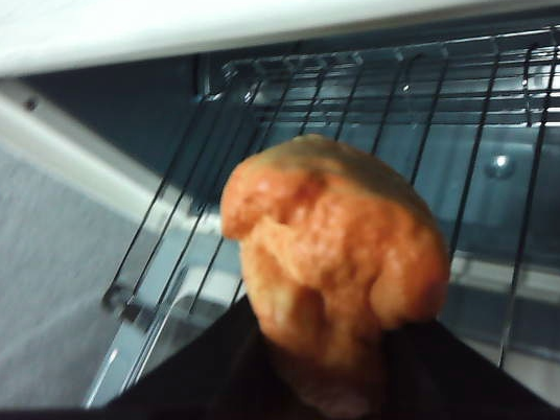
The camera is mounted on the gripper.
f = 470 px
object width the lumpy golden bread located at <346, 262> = 3.6 centimeters
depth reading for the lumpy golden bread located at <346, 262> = 7.9 centimeters
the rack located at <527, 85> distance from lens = 24.3 centimeters
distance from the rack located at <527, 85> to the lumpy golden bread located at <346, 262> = 20.2 centimeters
